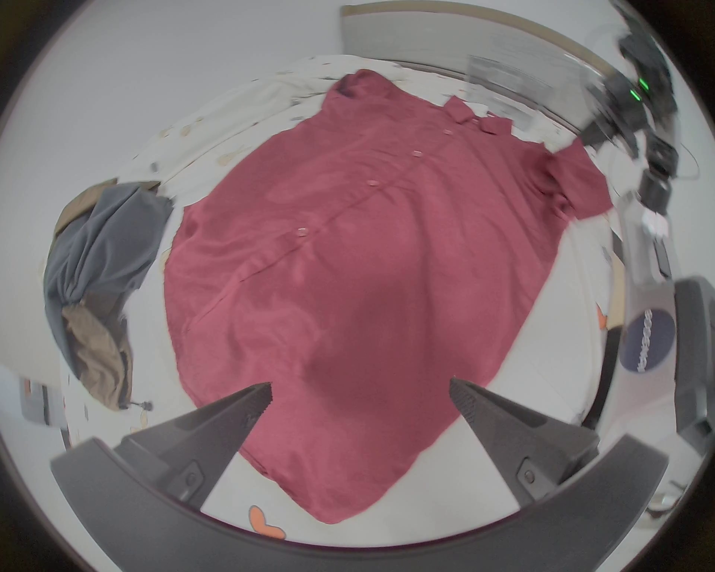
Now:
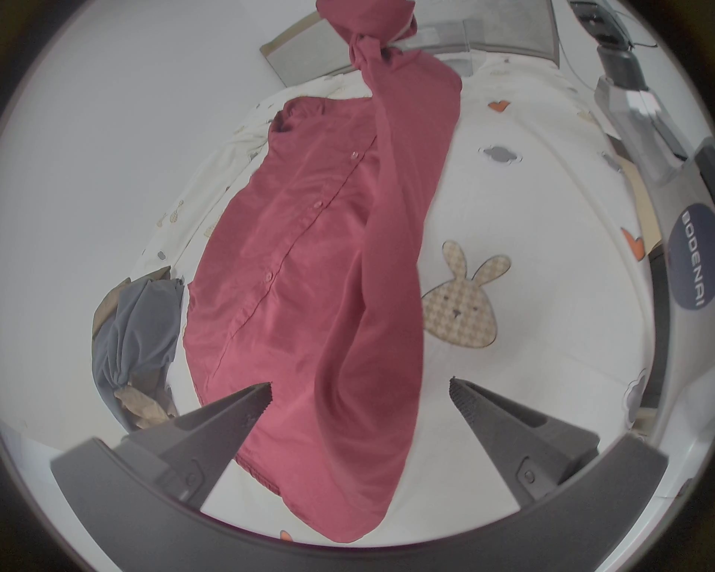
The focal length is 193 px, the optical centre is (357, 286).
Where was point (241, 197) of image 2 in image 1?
[284, 138]
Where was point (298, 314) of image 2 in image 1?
[335, 281]
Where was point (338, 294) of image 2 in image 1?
[385, 276]
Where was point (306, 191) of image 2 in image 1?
[361, 164]
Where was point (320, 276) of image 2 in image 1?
[367, 252]
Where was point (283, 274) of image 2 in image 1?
[321, 235]
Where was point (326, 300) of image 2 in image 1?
[371, 277]
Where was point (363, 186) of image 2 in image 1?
[420, 186]
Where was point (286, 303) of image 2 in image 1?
[322, 266]
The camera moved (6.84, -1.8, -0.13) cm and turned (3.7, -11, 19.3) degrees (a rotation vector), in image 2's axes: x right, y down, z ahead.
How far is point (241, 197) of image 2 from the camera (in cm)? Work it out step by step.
In image 1: (284, 138)
Lens distortion: too large to triangulate
Depth ≈ 29.1 cm
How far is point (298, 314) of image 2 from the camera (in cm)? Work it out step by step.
In image 1: (335, 281)
Lens distortion: small
With the camera's turn undone = (335, 281) rotated by (-3.7, 11, -19.3) degrees = (373, 295)
Shift in x = 373 - 298 = 75 px
Pixels from centre = 373 - 357 = 16 px
Depth = (focal length · move right - pixels from centre · move ahead) / shift = (193 · 6.84 - 16 · (-0.13)) / 75 = (1320.12 - (-2.08)) / 75 = 1322.2 / 75 = 17.6 cm
